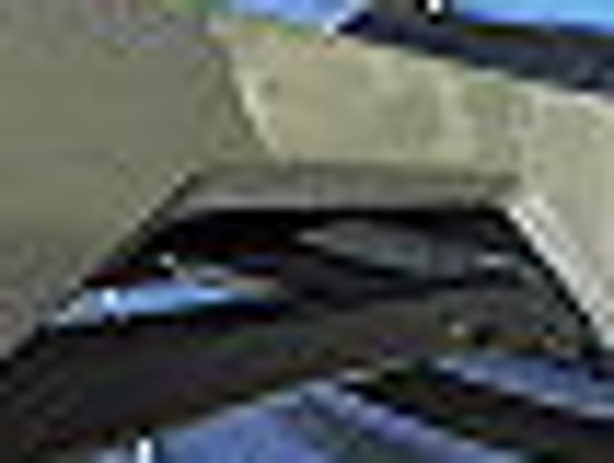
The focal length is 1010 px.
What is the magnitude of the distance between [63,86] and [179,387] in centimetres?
6.4

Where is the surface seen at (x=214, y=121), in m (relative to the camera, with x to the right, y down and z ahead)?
(-0.013, -0.017, 0.159)

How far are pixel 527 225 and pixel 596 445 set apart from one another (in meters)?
0.185

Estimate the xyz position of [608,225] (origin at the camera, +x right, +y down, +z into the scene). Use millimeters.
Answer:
(86, -2, 281)

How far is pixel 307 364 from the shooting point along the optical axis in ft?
0.689

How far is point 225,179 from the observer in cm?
16.4

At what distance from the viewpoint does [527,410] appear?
44.3 cm

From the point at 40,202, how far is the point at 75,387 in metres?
0.039

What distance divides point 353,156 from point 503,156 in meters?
0.062

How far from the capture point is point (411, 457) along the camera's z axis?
0.449m

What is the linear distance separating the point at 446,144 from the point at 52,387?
0.097 meters

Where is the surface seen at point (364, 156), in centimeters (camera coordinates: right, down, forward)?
(1.1, -1.4, 19.3)

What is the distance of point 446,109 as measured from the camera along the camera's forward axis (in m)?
0.212

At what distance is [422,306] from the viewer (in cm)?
24.3

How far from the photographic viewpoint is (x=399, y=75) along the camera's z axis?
0.197 meters

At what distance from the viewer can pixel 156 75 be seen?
0.148 m

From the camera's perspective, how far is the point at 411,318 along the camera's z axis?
0.788 ft
